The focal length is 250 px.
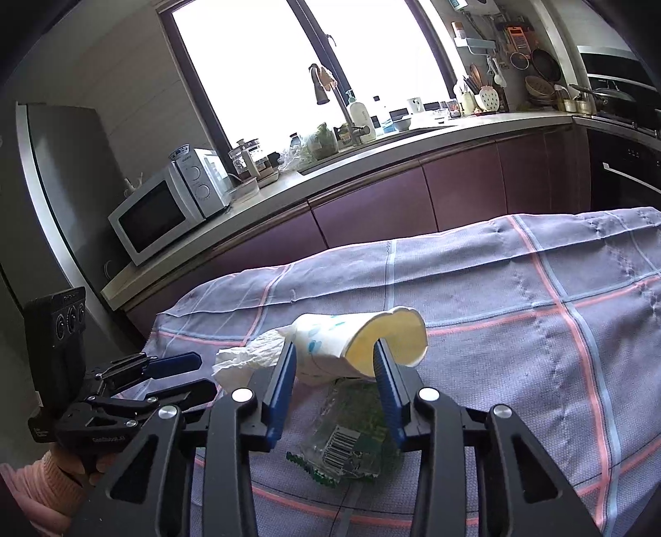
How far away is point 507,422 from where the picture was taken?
0.056 m

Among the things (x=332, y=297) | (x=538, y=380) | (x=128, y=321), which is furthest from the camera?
(x=128, y=321)

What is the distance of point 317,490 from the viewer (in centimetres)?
12.5

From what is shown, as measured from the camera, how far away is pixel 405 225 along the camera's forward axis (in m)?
0.706

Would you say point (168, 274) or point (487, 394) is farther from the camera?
point (168, 274)

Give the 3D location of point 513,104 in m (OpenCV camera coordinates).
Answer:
(1.139, -1.143, 0.962)

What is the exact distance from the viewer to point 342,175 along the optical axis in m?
0.607

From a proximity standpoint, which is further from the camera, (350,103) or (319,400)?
(350,103)

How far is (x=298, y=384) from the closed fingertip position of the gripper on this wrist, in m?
0.098

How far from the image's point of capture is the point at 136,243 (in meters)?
0.748

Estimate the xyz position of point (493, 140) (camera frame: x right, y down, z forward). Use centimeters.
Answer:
(54.1, -49.0, 62.2)

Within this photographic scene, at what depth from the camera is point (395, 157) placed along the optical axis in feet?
1.991

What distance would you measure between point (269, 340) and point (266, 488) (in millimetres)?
120

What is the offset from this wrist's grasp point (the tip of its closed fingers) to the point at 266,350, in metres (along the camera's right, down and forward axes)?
(-0.052, 0.014, 0.060)

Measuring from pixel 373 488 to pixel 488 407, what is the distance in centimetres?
8.8

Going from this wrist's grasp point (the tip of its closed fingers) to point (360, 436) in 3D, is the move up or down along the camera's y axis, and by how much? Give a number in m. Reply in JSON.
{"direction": "down", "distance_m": 0.043}

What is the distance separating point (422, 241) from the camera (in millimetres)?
302

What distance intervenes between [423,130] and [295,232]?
31.92 inches

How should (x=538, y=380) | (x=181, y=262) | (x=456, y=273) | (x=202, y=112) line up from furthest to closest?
(x=202, y=112), (x=181, y=262), (x=456, y=273), (x=538, y=380)

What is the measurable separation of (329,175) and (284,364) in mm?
592

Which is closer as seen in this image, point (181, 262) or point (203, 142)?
point (181, 262)

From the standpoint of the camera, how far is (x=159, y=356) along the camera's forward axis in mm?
328

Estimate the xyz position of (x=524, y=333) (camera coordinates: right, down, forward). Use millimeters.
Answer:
(149, 36, 153)

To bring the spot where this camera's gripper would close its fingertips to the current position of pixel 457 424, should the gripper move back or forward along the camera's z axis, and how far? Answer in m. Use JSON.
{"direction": "back", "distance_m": 0.069}

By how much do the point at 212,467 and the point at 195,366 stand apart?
19.6cm

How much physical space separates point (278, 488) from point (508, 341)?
0.200 m

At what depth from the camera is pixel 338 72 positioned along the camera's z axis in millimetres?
962
